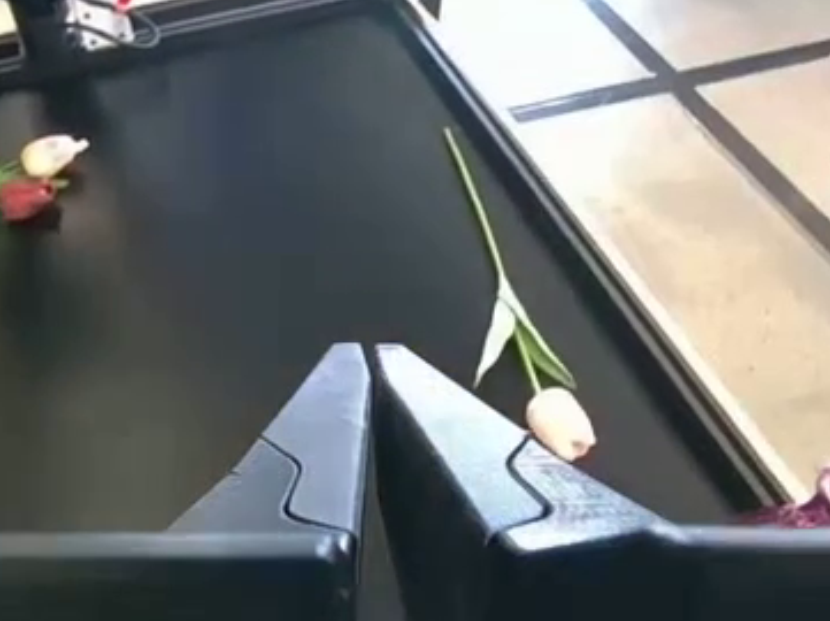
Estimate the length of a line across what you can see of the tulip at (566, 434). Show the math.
Real size ≈ 4.5 cm
Edges: (540, 394), (581, 456)
Size in pixels = sqrt((581 - 540)^2 + (456 - 394)^2) = 74 px
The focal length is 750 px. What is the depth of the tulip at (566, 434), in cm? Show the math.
Depth = focal length * real size / size in pixels = 750 * 4.5 / 74 = 45.6 cm
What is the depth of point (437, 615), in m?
0.073
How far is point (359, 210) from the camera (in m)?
0.641
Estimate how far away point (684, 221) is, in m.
1.732
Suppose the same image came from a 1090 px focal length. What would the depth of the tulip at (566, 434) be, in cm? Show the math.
Depth = focal length * real size / size in pixels = 1090 * 4.5 / 74 = 66.3 cm
